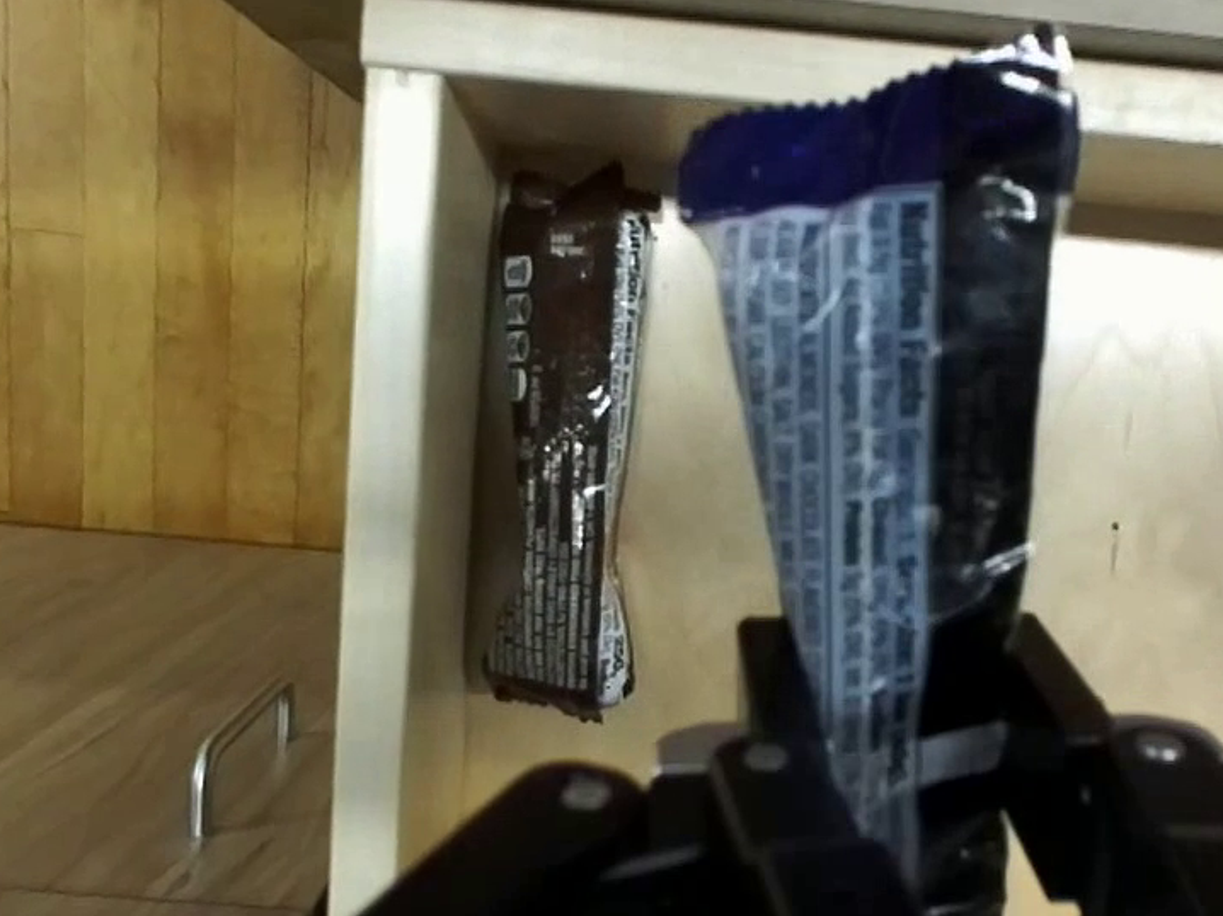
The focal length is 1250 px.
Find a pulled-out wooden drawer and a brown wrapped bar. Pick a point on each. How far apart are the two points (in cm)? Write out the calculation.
Pulled-out wooden drawer: at (392, 479), depth ~ 22.8 cm
Brown wrapped bar: at (571, 443), depth ~ 29.0 cm
Difference across the image ~ 3.1 cm
Depth difference = 29.0 - 22.8 = 6.2 cm
Distance = sqrt(difference across the image**2 + depth difference**2) = sqrt(3.1**2 + 6.2**2) = 6.9 cm
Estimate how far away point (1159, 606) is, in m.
0.32
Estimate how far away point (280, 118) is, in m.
0.99
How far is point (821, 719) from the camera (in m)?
0.15
